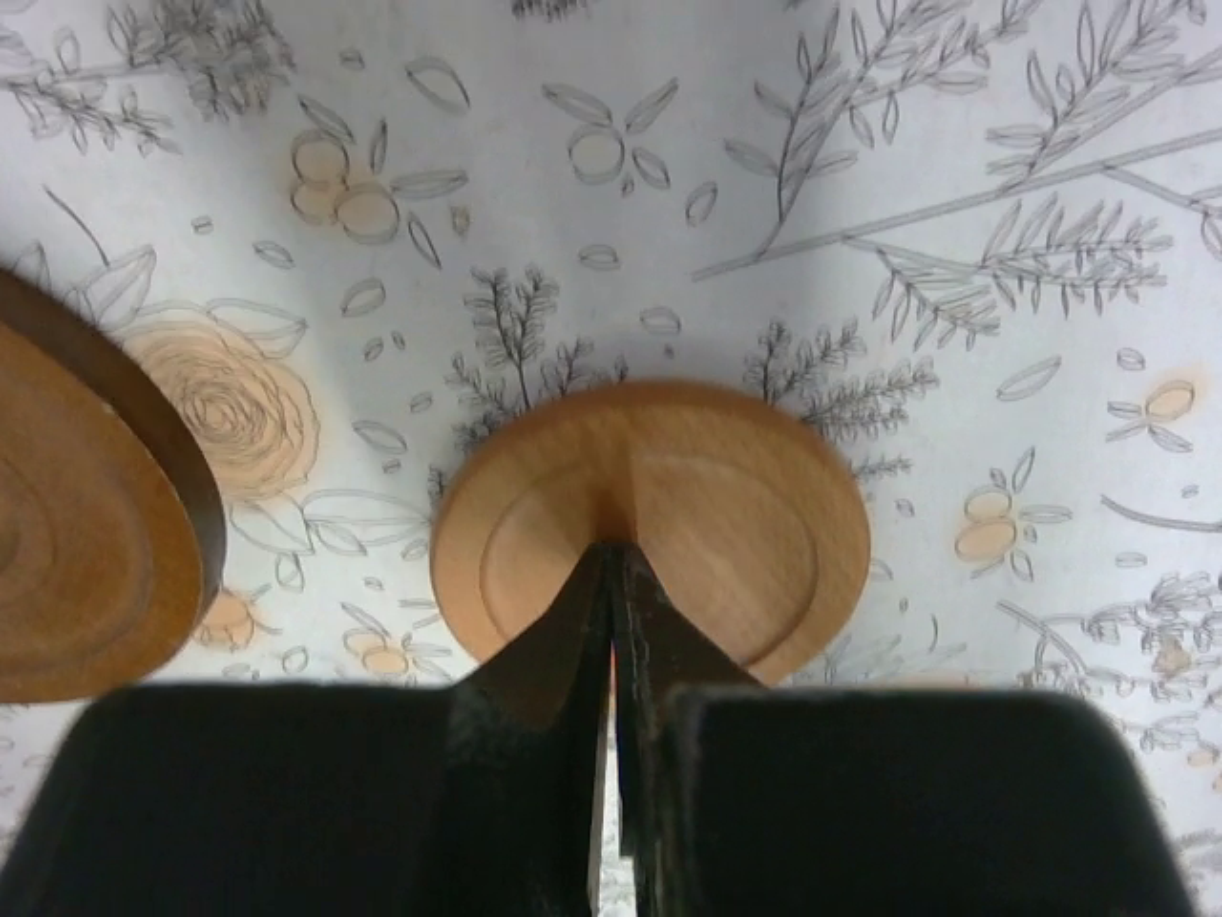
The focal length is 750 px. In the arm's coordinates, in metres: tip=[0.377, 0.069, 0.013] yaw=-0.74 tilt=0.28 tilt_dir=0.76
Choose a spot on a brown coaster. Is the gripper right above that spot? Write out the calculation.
Brown coaster: at (745, 511)
Spot straight below the gripper: (613, 535)
Gap right in the picture ≈ 0.025 m
Gap up in the picture ≈ 0.012 m
Picture right, in the arm's axes = (cos(yaw), sin(yaw)) = (cos(-0.74), sin(-0.74)) = (0.738, -0.674)
Picture up, in the arm's axes = (-sin(yaw), cos(yaw)) = (0.674, 0.738)
Move = gap right · picture right + gap up · picture up = 0.025 · (0.738, -0.674) + 0.012 · (0.674, 0.738) = (0.027, -0.008) m
New position = tip + move = (0.377, 0.069) + (0.027, -0.008) = (0.404, 0.061) m
Length of the move = √(0.027² + (-0.008)²) = 0.028 m
Lined up (within 0.02 m)? 0.028 ≥ 0.02, so no
